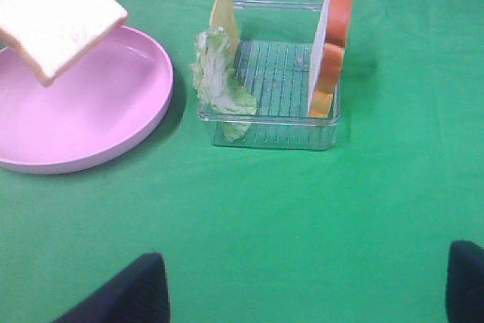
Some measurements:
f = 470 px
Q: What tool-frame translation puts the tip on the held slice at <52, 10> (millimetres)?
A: 199 millimetres to the left, 45 millimetres up, 312 millimetres forward.
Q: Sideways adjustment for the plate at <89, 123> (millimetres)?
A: 202 millimetres to the left.
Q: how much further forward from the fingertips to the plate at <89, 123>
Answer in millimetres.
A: 353 millimetres.
